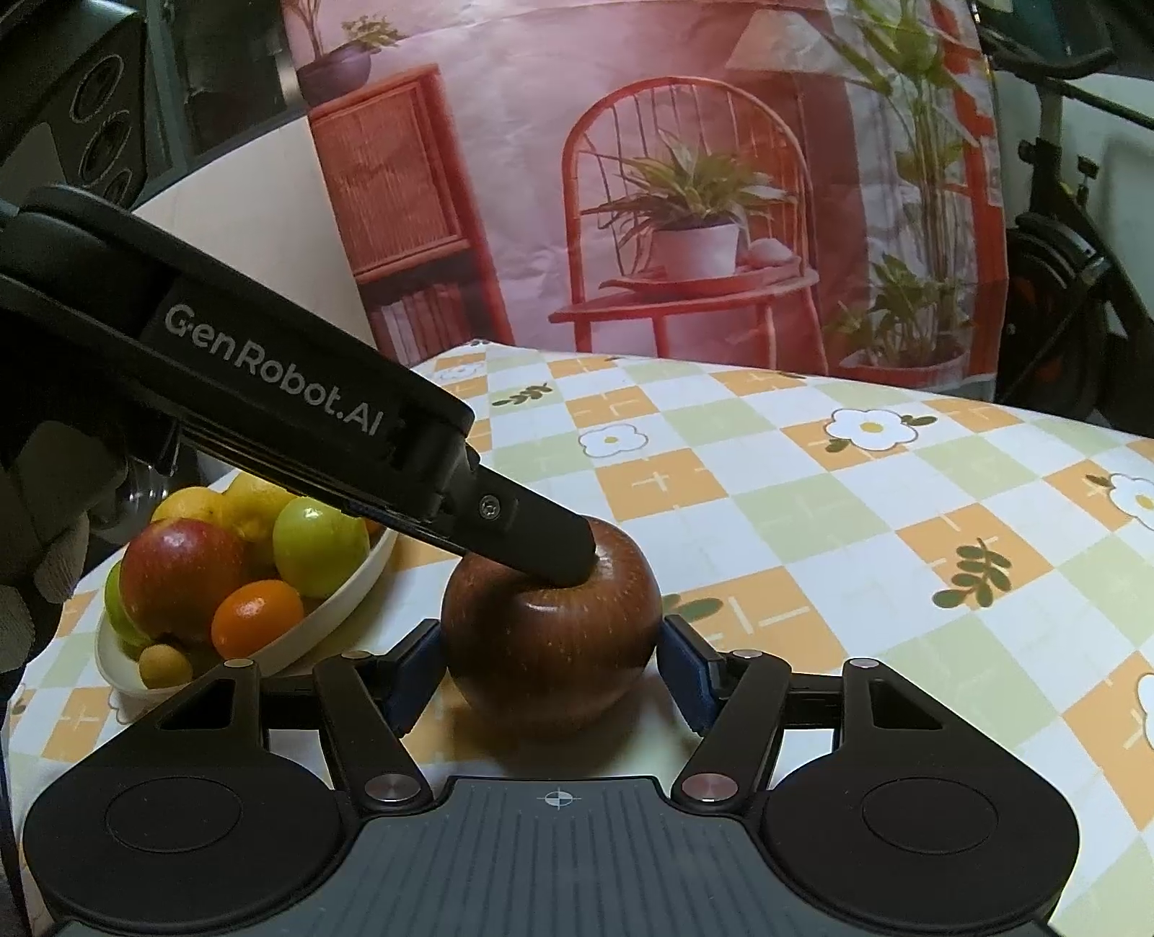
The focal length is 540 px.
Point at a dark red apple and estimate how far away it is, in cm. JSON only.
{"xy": [539, 659], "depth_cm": 11.5}
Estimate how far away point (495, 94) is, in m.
0.605
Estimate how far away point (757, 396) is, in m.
0.334
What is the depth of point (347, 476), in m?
0.078
